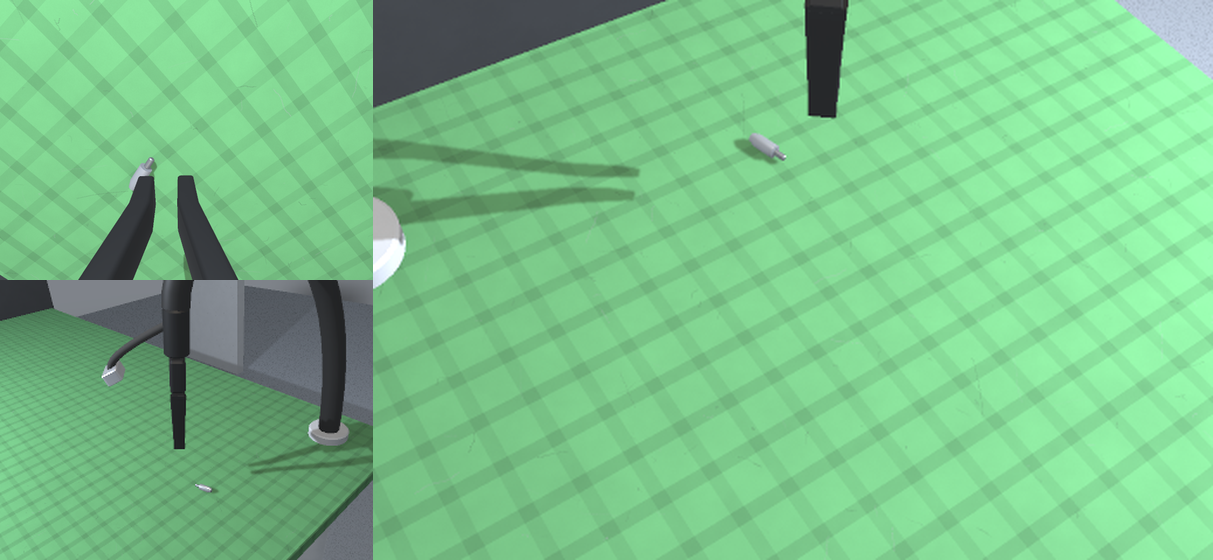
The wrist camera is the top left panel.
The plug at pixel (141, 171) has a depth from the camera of ten inches.
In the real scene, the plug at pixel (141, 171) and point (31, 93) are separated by four inches, point to point.
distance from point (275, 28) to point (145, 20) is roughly four inches
